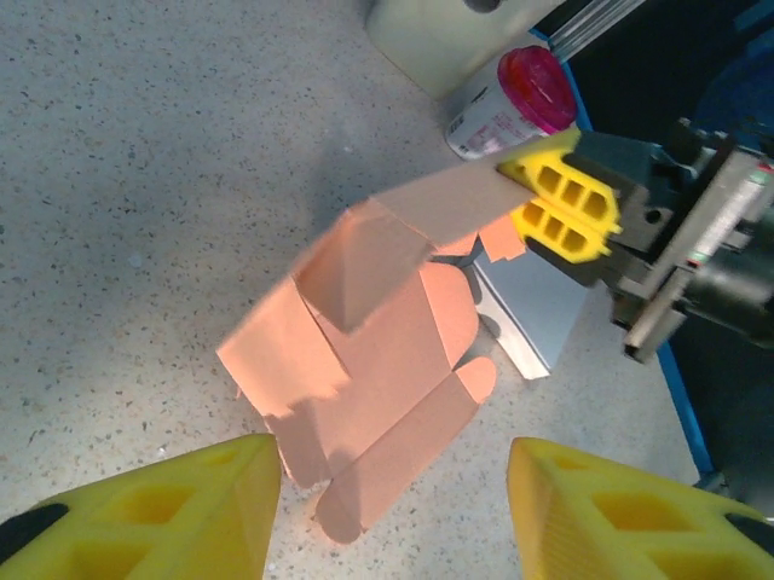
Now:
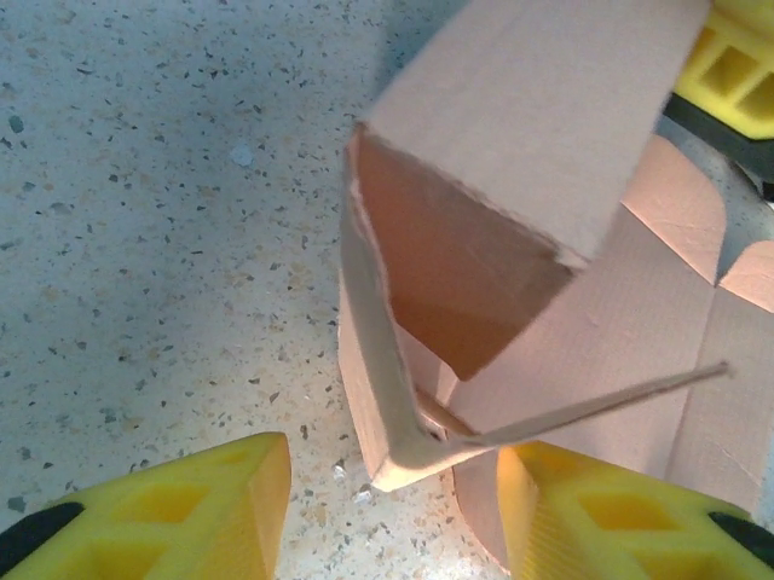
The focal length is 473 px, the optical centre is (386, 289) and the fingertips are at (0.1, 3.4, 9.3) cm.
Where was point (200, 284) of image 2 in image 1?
[96, 333]
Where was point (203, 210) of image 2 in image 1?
[106, 291]
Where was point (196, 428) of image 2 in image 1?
[76, 415]
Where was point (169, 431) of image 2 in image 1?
[61, 415]
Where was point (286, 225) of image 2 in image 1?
[155, 305]
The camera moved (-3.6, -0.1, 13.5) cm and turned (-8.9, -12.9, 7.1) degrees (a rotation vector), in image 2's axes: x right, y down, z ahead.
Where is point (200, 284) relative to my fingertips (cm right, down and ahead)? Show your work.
Match in image 1: (96, 333)
Lens distortion: small
With the camera's turn undone = (96, 333) rotated by (8.9, 12.9, -7.1) degrees = (230, 284)
Disparity in x = 230 − 200 = 30 px
Pixels from centre = 230 − 386 = -156 px
Depth = (focal length × move right − pixels from centre × move ahead) / disparity = (473 × (-3.6) − (-156) × 13.5) / 30 = (-1702.8 − (-2106)) / 30 = 403.2 / 30 = 13.4 cm
Right of the camera = (x − centre x) × depth / focal length = (200 − 386) × 13.4 / 473 = -5.3 cm
Down from the camera = (y − centre y) × depth / focal length = (284 − 289) × 13.4 / 473 = -0.1 cm
From the fingertips = (right, down, depth) − fingertips = (-5.3, -0.1, 13.4) − (0.1, 3.4, 9.3) = (-5.4, -3.5, 4.1) cm
Would the fingertips close on that exact spot? no
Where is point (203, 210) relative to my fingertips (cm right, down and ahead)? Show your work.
Match in image 1: (106, 291)
Lens distortion: small
With the camera's turn undone = (106, 291) rotated by (8.9, 12.9, -7.1) degrees = (231, 246)
Disparity in y = 246 − 210 = 36 px
Pixels from centre = 246 − 289 = -43 px
Depth = (focal length × move down − pixels from centre × move ahead) / disparity = (473 × (-0.1) − (-43) × 13.5) / 36 = (-47.3 − (-580.5)) / 36 = 533.2 / 36 = 14.8 cm
Right of the camera = (x − centre x) × depth / focal length = (203 − 386) × 14.8 / 473 = -5.7 cm
Down from the camera = (y − centre y) × depth / focal length = (210 − 289) × 14.8 / 473 = -2.5 cm
From the fingertips = (right, down, depth) − fingertips = (-5.7, -2.5, 14.8) − (0.1, 3.4, 9.3) = (-5.8, -5.9, 5.5) cm
Would the fingertips close on that exact spot? no
